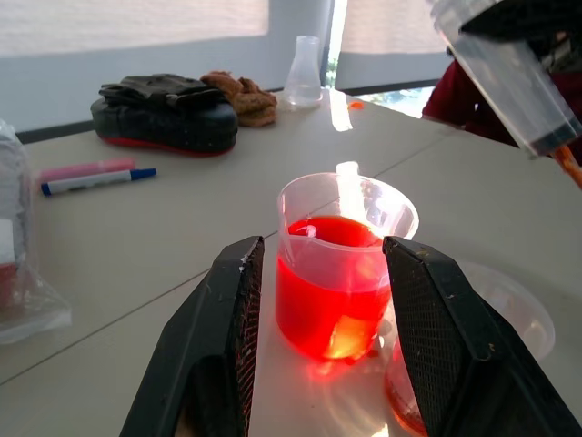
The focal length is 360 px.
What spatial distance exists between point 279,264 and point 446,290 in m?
0.192

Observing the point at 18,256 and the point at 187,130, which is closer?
the point at 18,256

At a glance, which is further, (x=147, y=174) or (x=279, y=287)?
(x=147, y=174)

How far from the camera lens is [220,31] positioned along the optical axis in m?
0.908

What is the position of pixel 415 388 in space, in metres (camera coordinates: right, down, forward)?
(0.027, 0.037, 0.079)

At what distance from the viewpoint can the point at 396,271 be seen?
0.093 m

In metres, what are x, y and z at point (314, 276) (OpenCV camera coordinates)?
(0.014, 0.037, 0.230)

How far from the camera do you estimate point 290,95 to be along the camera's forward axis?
0.789 m

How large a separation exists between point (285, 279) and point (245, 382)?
0.184m

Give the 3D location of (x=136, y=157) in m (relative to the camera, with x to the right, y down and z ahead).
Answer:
(-0.230, -0.091, 0.535)

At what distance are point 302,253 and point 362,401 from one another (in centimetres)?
12.0

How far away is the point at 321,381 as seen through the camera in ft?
0.877

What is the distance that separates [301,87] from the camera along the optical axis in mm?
781

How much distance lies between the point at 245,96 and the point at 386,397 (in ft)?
1.870

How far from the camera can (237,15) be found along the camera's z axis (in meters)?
0.915

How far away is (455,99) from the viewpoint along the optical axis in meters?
0.897

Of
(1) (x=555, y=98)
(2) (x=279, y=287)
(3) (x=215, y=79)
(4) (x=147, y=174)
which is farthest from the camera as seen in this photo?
(3) (x=215, y=79)

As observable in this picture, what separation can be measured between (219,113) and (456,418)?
53.4 centimetres

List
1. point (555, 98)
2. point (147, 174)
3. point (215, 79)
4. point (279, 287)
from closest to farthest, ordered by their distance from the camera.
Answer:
point (555, 98)
point (279, 287)
point (147, 174)
point (215, 79)

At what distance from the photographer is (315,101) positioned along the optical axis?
80.0 cm

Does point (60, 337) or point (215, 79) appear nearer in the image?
point (60, 337)

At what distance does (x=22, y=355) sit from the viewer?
0.258 m

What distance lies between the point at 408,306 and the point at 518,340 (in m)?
0.025
